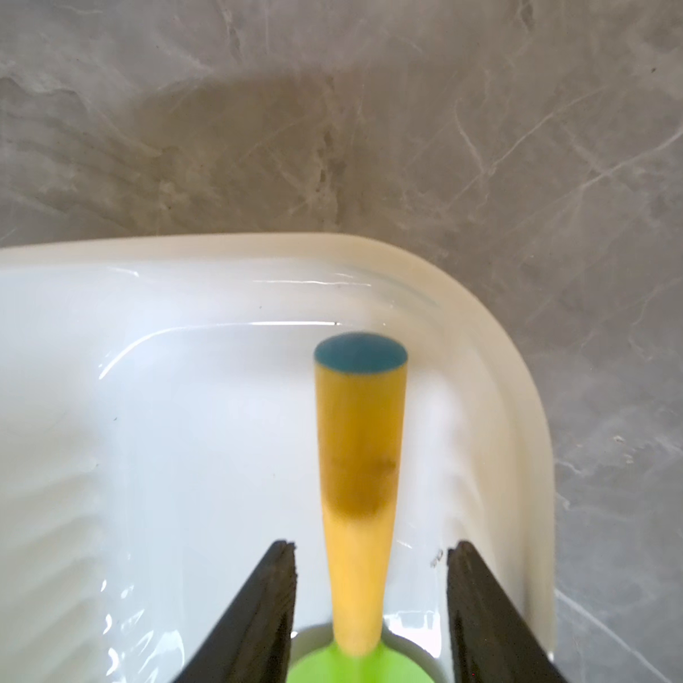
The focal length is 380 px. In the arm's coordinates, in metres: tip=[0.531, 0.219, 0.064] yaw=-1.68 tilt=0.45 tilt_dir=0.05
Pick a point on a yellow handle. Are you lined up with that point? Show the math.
Yellow handle: at (360, 443)
Spot straight below the gripper: (370, 522)
Error right in the picture ≈ -0.002 m
Error up in the picture ≈ 0.024 m
Picture right, in the arm's axes = (cos(yaw), sin(yaw)) = (cos(-1.68), sin(-1.68)) = (-0.109, -0.994)
Picture up, in the arm's axes = (-sin(yaw), cos(yaw)) = (0.994, -0.109)
Move = error right × picture right + error up × picture up = -0.002 × (-0.109, -0.994) + 0.024 × (0.994, -0.109) = (0.024, -0.001) m
Goal = tip + move = (0.531, 0.219) + (0.024, -0.001) = (0.555, 0.218) m
Length of the move = √(0.024² + (-0.001)²) = 0.024 m
Lined up (within 0.02 m)? 0.024 ≥ 0.02, so no
